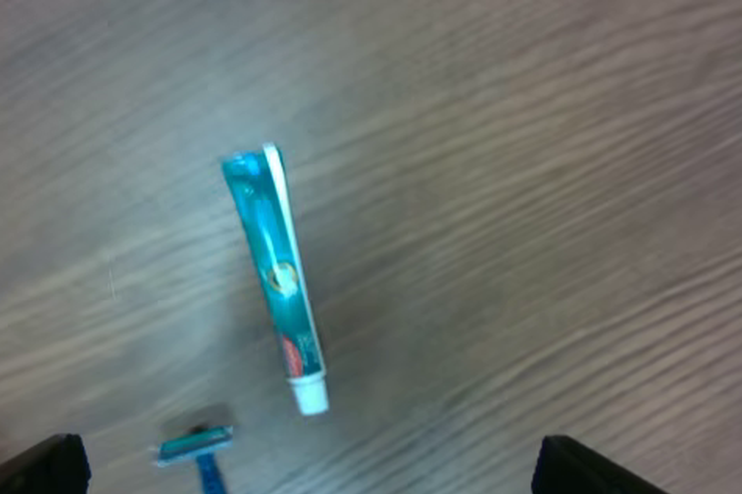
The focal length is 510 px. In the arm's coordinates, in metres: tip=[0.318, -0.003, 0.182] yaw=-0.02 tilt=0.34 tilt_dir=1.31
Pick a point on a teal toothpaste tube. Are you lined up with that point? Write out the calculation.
Teal toothpaste tube: pixel (253, 169)
Spot straight below the gripper: (276, 311)
Error right in the image ≈ -0.013 m
Error up in the image ≈ 0.077 m
Image right, in the arm's axes = (cos(yaw), sin(yaw)) = (cos(-0.02), sin(-0.02)) = (1.000, -0.020)
Image up, in the arm's axes = (-sin(yaw), cos(yaw)) = (0.020, 1.000)
Move = error right * image right + error up * image up = -0.013 * (1.000, -0.020) + 0.077 * (0.020, 1.000) = (-0.011, 0.077) m
Target = tip + move = (0.318, -0.003) + (-0.011, 0.077) = (0.307, 0.074) m
Length of the move = sqrt((-0.011)^2 + 0.077^2) = 0.078 m
Lined up (within 0.02 m)? 0.078 >= 0.02, so no
